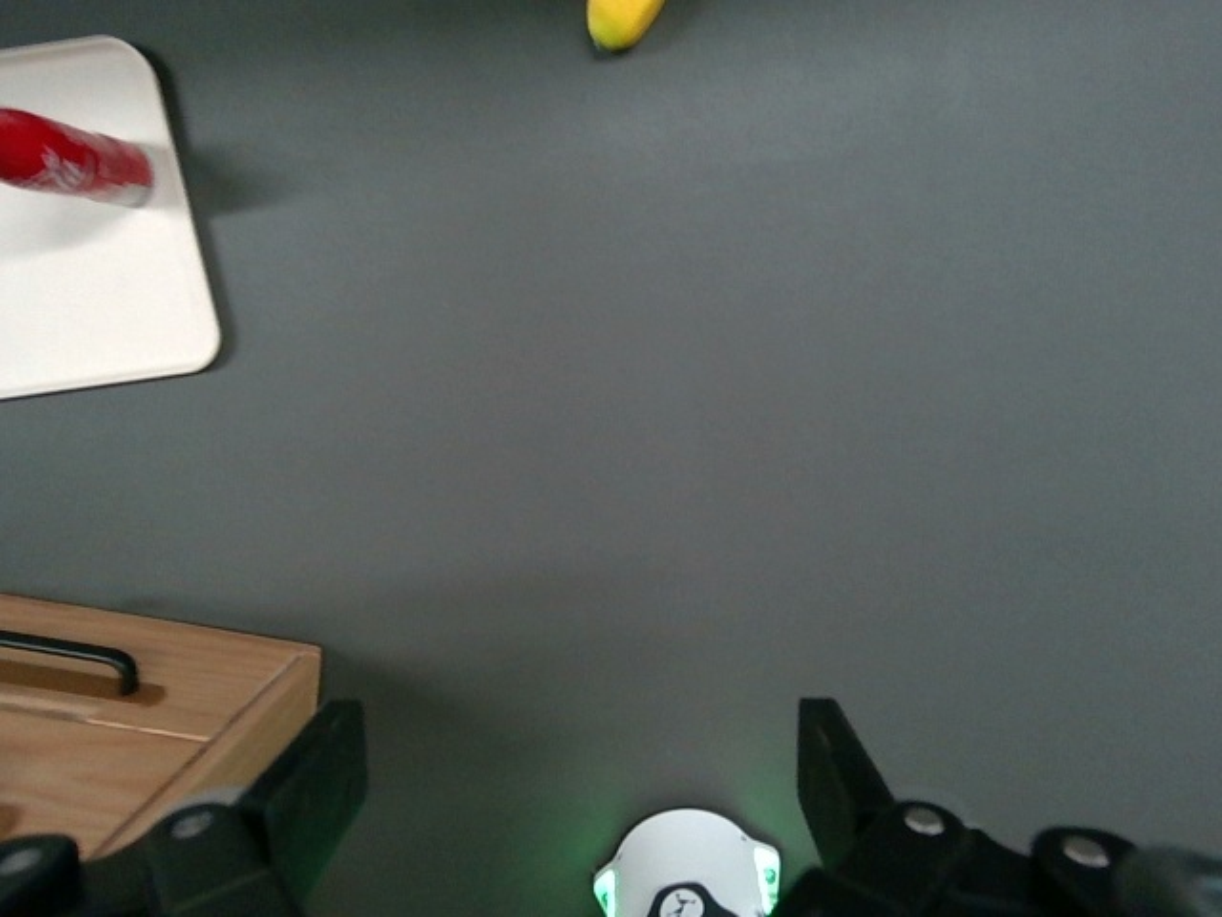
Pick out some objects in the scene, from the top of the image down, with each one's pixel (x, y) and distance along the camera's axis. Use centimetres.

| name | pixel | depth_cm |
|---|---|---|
| red soda can | [39, 153] | 47.2 |
| white tray | [92, 293] | 61.9 |
| wooden drawer box | [94, 765] | 49.7 |

